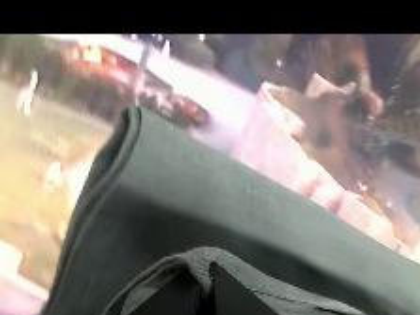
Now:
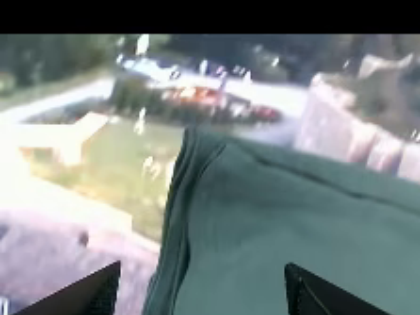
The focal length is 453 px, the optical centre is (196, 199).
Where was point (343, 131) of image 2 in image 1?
[287, 162]
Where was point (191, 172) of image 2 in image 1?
[100, 185]
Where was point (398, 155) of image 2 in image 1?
[334, 201]
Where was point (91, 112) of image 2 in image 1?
out of view
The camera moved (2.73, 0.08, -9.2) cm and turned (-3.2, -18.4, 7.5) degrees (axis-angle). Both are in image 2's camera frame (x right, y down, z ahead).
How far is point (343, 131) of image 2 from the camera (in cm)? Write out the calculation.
Match in image 1: (287, 162)
Lens distortion: small
Without the rotation = (287, 162) rotated by (3.2, 18.4, -7.5) degrees = (447, 106)
Parallax in x = 447 - 343 = 104 px
Pixels from centre = 447 - 196 = 251 px
Depth = (focal length * move right - pixels from centre * move ahead) / parallax = (453 * 2.73 - 251 * (-9.2)) / 104 = (1236.69 - (-2309.2)) / 104 = 3545.89 / 104 = 34.1 cm
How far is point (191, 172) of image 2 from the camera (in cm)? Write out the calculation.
Match in image 1: (100, 185)
Lens distortion: small
Without the rotation = (100, 185) rotated by (3.2, 18.4, -7.5) degrees = (244, 163)
Parallax in x = 244 - 191 = 53 px
Pixels from centre = 244 - 196 = 48 px
Depth = (focal length * move right - pixels from centre * move ahead) / parallax = (453 * 2.73 - 48 * (-9.2)) / 53 = (1236.69 - (-441.6)) / 53 = 1678.29 / 53 = 31.7 cm
